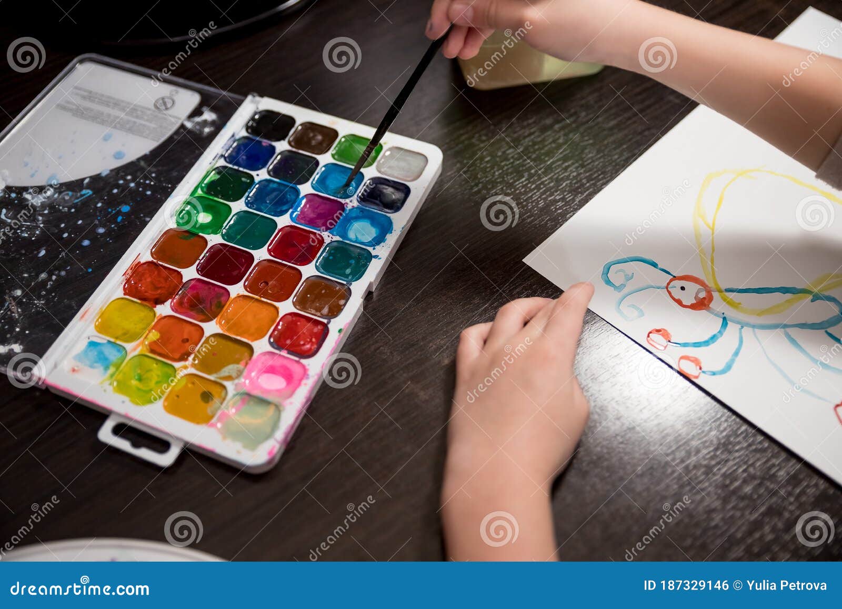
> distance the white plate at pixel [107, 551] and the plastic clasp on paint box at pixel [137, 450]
~4.3 cm
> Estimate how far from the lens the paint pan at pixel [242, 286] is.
Depth: 37.6 cm.
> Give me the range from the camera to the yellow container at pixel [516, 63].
The yellow container at pixel [516, 63] sits about 43.5 cm away.
